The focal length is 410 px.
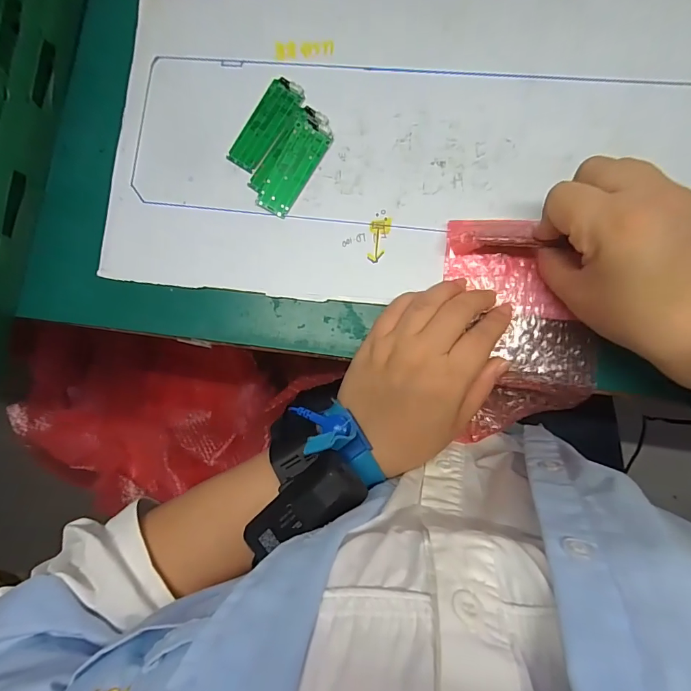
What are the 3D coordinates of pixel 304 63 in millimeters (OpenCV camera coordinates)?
(-31, -213, 309)

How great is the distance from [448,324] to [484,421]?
107 millimetres

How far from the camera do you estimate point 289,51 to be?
1.016 feet

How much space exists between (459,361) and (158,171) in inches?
10.61

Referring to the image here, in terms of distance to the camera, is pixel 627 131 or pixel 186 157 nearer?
pixel 627 131

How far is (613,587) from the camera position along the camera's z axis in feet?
0.482

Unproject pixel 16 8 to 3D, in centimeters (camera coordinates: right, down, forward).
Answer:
(-22.8, -23.3, 28.2)

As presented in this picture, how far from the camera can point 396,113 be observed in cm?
30.0

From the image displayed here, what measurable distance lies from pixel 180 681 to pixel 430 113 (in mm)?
343

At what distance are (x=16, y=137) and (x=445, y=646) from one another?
0.403 meters

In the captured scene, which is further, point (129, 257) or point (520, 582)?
point (129, 257)

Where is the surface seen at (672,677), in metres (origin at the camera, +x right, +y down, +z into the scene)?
(0.096, 0.098, 0.121)

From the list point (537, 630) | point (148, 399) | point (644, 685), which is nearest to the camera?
point (644, 685)

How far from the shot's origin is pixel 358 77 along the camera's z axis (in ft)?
0.996

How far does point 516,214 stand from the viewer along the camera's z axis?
0.284 meters

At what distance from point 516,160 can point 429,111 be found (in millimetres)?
73

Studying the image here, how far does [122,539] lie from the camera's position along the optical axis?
10.11 inches

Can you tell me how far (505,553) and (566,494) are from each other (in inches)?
2.62

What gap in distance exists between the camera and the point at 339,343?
299mm

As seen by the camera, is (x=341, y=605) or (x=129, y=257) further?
(x=129, y=257)

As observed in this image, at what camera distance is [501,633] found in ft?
0.452

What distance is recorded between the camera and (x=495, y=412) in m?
0.313

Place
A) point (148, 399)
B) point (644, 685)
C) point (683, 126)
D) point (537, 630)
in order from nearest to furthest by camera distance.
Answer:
point (644, 685) → point (537, 630) → point (683, 126) → point (148, 399)
